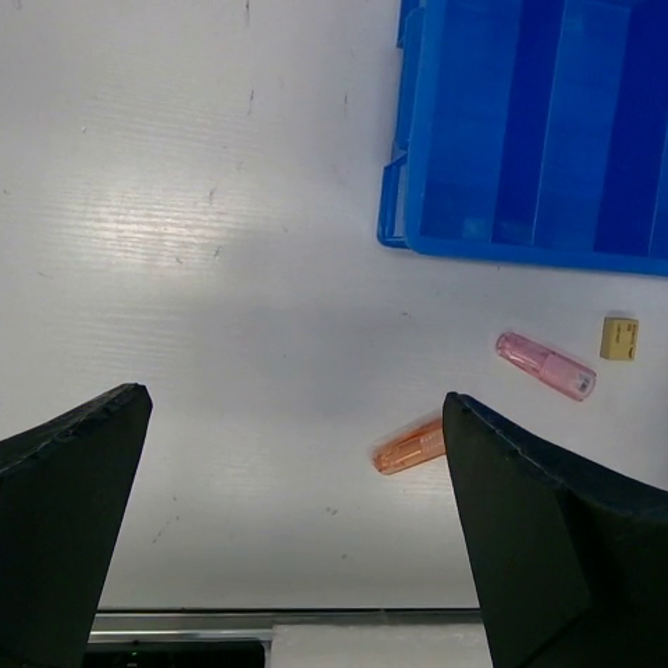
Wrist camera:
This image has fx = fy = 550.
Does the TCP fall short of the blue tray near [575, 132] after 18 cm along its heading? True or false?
True.
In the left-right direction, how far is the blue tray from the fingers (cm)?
right by 19.3
